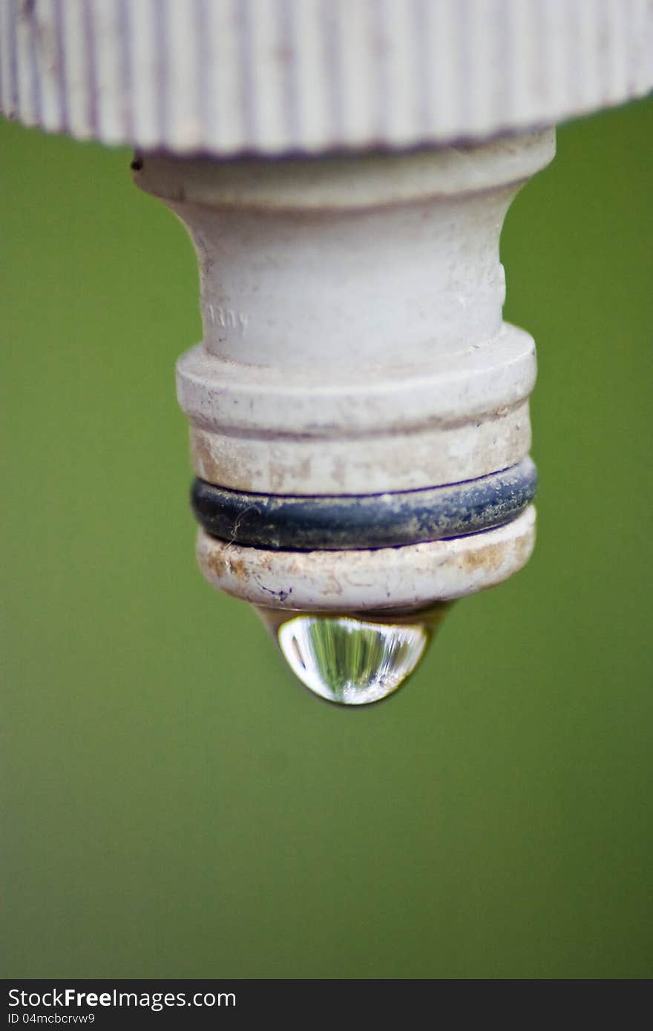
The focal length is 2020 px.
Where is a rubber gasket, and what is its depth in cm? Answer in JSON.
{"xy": [364, 513], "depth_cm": 8.9}
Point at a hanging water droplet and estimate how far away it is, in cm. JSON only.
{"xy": [351, 656], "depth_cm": 9.7}
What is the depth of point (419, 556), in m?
0.090
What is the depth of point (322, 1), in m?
0.077
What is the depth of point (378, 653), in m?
0.097
